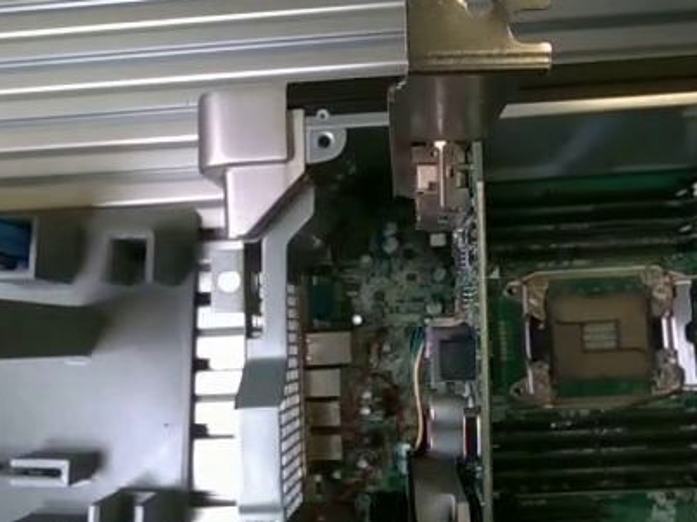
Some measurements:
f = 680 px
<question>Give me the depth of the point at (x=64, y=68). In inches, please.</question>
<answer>18.0 inches, roughly.</answer>
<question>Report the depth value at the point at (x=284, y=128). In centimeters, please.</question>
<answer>Roughly 25.2 centimeters.</answer>
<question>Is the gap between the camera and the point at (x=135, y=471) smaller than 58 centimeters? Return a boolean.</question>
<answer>True</answer>
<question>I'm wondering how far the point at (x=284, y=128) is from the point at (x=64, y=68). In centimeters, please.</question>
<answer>Best guess: 27.5 centimeters.</answer>
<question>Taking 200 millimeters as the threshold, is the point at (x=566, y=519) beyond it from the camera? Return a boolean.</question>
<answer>True</answer>
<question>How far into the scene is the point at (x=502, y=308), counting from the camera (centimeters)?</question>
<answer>Roughly 38.3 centimeters.</answer>
